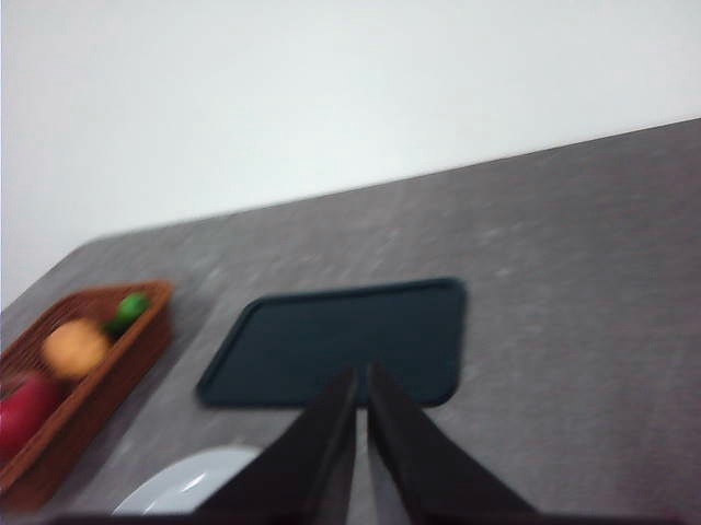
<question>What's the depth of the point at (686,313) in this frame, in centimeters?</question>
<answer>It's roughly 39.4 cm from the lens.</answer>
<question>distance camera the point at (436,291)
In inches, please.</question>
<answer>20.1 in.</answer>
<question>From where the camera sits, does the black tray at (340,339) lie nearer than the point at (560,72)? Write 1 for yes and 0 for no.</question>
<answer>1</answer>
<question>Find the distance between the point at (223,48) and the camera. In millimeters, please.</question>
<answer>722 mm or so.</answer>
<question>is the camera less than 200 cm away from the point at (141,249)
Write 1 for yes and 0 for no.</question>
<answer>1</answer>
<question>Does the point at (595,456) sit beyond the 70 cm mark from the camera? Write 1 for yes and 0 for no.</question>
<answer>0</answer>
